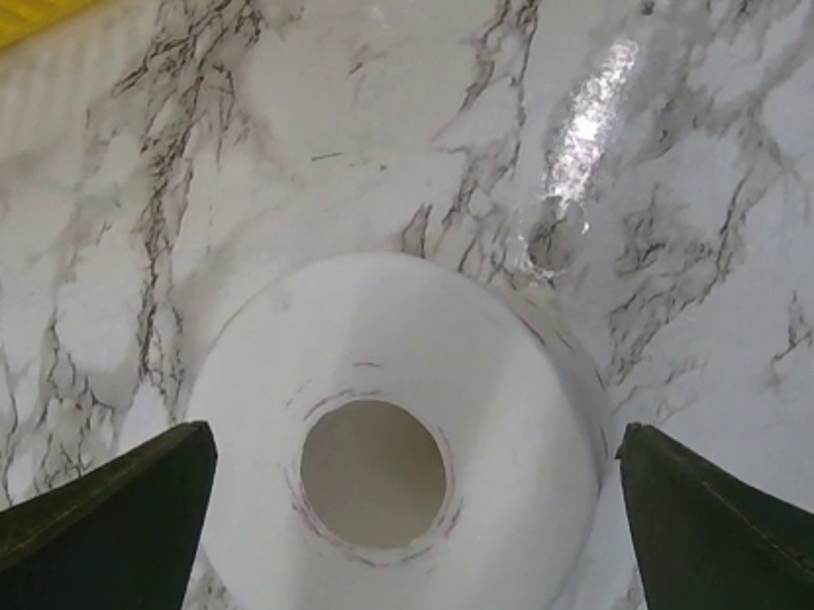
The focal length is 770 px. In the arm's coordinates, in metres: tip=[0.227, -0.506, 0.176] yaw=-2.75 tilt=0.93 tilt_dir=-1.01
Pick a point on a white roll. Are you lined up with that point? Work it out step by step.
White roll: pixel (412, 426)
Spot straight below the gripper: (456, 429)
Error right in the image ≈ -0.014 m
Error up in the image ≈ 0.000 m
Image right, in the arm's axes = (cos(yaw), sin(yaw)) = (cos(-2.75), sin(-2.75)) = (-0.924, -0.382)
Image up, in the arm's axes = (-sin(yaw), cos(yaw)) = (0.382, -0.924)
Move = error right × image right + error up × image up = -0.014 × (-0.924, -0.382) + 0.000 × (0.382, -0.924) = (0.013, 0.005) m
Goal = tip + move = (0.227, -0.506) + (0.013, 0.005) = (0.240, -0.501) m
Distance to move = √(0.013² + 0.005²) = 0.014 m
Lined up (within 0.02 m)? 0.014 < 0.02, so yes
